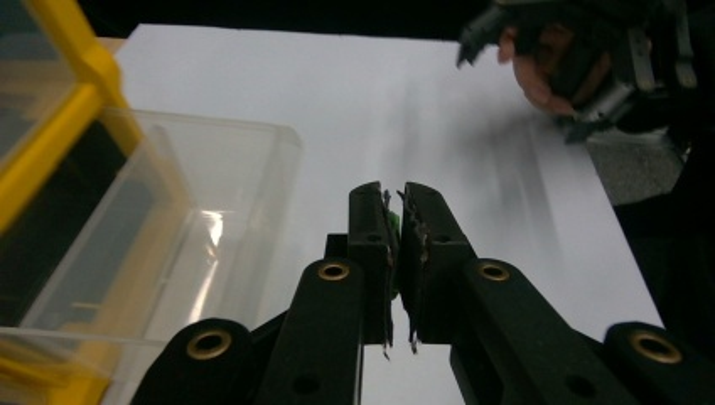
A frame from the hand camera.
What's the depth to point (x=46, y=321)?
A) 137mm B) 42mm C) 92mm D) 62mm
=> A
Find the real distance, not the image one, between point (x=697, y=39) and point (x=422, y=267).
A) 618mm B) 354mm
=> B
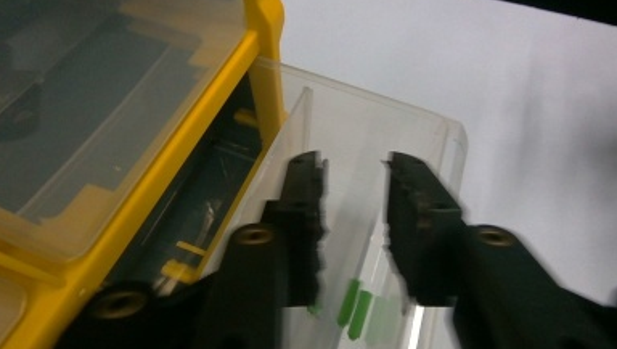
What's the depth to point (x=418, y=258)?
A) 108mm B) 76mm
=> B
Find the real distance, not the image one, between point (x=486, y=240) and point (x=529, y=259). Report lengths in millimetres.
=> 8mm
